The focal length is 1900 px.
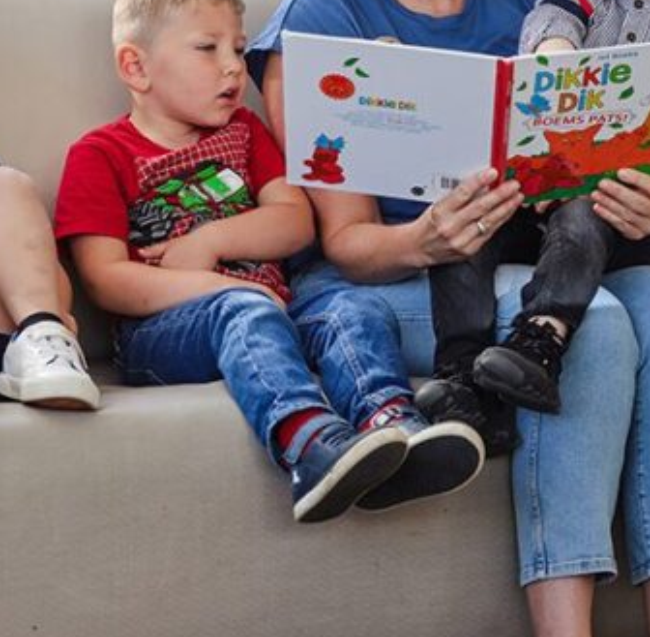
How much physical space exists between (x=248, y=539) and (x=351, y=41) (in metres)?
0.48

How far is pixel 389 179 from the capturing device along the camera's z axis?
6.26 feet

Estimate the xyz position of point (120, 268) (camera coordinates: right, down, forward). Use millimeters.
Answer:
(-222, -55, 2057)

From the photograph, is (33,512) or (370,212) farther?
(370,212)

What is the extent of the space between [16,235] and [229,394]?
296 mm

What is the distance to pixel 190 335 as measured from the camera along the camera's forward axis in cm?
196

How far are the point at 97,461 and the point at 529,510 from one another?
17.6 inches

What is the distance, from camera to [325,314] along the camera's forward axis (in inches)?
78.1

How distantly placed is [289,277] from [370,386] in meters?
0.36

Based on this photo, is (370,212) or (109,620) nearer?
(109,620)

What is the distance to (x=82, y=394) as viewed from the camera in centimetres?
174

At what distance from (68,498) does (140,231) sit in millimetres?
481

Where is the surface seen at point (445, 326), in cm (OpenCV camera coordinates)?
(13, 1, 196)

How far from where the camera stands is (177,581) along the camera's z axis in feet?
5.87

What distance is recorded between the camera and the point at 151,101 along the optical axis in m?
2.19

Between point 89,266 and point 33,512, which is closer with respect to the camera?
point 33,512

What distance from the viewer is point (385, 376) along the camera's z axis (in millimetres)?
1884

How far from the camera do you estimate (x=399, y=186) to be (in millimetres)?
1917

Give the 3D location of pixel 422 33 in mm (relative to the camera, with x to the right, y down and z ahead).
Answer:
(114, -333, 2212)

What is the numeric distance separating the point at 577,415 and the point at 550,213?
0.89 ft

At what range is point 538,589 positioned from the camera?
1.90 m
